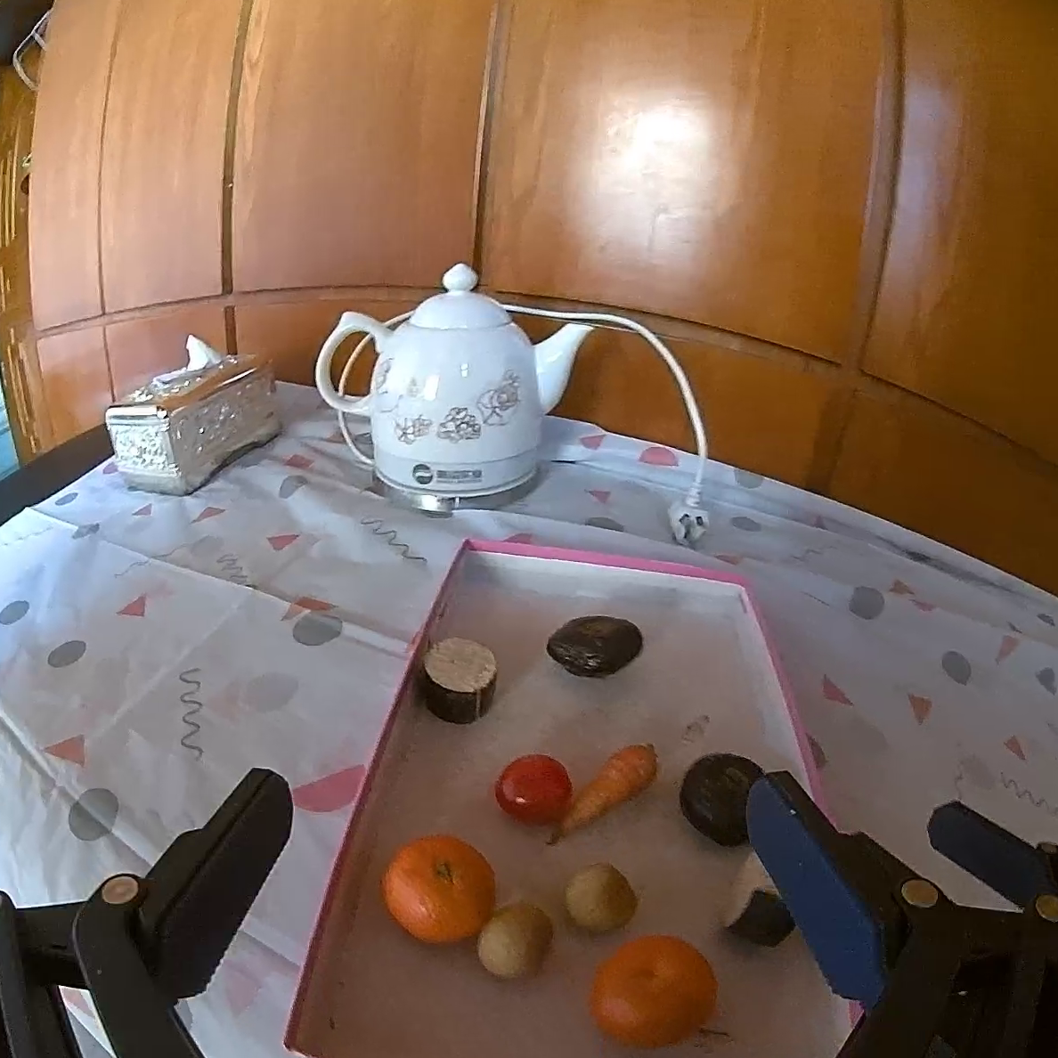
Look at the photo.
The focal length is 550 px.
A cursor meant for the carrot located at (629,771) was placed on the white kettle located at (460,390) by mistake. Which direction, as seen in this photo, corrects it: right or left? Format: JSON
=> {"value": "right"}
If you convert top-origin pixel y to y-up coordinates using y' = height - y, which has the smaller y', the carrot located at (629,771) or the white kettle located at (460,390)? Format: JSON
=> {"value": "the carrot"}
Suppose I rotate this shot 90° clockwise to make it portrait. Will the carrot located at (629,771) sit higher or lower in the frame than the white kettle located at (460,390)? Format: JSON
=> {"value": "lower"}
